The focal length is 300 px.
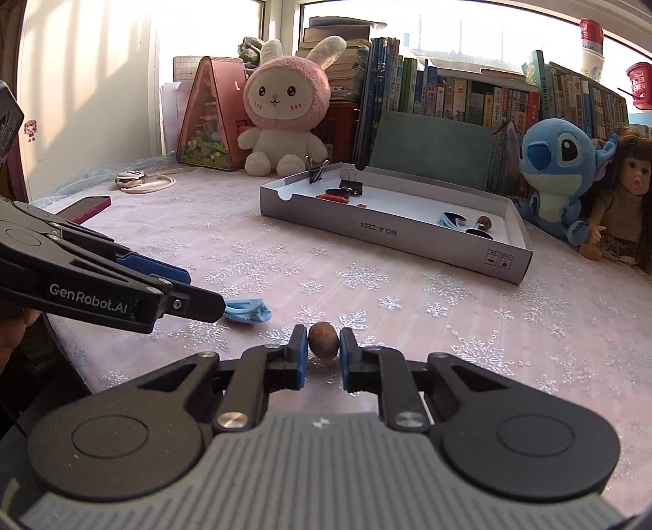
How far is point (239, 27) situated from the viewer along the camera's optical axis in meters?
0.680

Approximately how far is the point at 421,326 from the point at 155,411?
177mm

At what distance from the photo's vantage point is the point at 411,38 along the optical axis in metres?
0.682

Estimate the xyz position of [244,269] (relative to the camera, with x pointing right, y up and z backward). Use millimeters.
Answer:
(-67, -8, -252)

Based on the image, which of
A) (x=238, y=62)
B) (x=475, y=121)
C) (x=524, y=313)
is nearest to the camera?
(x=524, y=313)

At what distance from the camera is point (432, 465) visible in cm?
4.2

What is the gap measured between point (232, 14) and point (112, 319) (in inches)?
36.71

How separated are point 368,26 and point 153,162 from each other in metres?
0.555

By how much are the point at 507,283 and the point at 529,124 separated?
374 millimetres

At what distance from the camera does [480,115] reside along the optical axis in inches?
19.47

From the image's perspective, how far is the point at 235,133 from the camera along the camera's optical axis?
0.566 metres

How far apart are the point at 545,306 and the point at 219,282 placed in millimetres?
284

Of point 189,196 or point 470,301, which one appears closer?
point 470,301

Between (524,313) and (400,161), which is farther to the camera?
(400,161)

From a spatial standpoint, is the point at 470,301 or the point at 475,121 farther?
the point at 475,121

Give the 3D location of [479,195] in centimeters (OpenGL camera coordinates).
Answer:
(24.6, 10.1, -42.7)

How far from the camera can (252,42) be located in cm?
65.3

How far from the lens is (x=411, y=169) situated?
1.640 feet

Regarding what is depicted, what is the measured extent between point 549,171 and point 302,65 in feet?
1.436

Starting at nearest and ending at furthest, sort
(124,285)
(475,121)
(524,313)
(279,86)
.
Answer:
(124,285)
(524,313)
(279,86)
(475,121)

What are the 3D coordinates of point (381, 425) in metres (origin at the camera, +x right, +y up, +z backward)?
(0.012, -0.034, -0.054)

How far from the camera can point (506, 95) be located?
43.4 cm

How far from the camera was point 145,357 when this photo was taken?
157 millimetres
